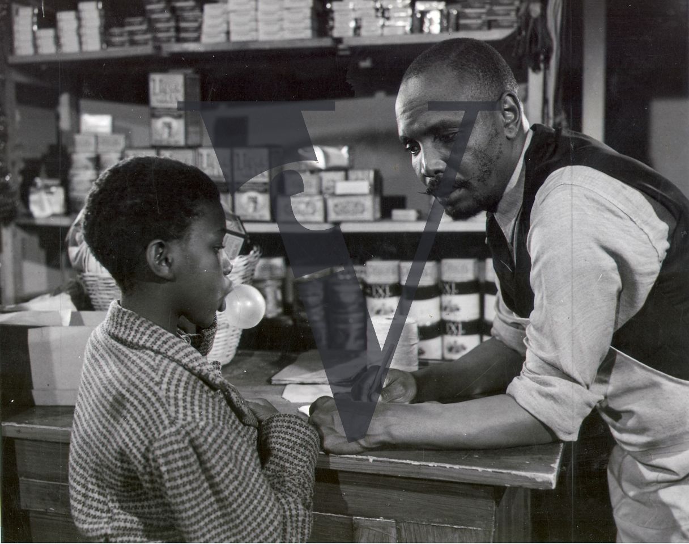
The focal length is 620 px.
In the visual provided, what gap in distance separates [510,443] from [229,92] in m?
1.57

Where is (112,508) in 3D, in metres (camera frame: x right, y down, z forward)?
(-0.32, 0.33, 0.87)

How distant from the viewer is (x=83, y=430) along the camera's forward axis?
35.1 inches

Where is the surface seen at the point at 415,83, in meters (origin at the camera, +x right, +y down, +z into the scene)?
(0.13, -0.34, 1.12)

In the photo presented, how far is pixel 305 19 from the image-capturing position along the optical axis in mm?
1871

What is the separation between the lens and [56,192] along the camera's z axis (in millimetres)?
2141

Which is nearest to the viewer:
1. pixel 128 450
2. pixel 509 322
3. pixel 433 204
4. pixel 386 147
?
pixel 128 450

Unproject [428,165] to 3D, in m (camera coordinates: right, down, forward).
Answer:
(0.15, -0.19, 1.14)

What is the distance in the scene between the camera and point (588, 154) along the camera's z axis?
104 centimetres

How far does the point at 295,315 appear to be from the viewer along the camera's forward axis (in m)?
2.01

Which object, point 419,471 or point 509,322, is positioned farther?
point 509,322

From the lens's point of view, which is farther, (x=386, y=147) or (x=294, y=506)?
(x=386, y=147)

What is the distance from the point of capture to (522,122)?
3.87ft

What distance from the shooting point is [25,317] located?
1.34 m

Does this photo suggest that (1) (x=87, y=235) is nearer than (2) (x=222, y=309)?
Yes

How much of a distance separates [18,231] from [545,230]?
1957mm

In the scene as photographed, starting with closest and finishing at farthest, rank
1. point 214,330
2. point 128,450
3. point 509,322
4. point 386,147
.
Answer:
point 128,450 < point 214,330 < point 509,322 < point 386,147

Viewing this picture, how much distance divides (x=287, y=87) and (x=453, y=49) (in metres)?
1.08

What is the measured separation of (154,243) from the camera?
91cm

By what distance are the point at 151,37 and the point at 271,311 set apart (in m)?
0.99

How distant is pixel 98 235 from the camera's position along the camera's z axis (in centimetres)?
92

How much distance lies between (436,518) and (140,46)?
1648mm

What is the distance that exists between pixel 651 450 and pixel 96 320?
1148 millimetres
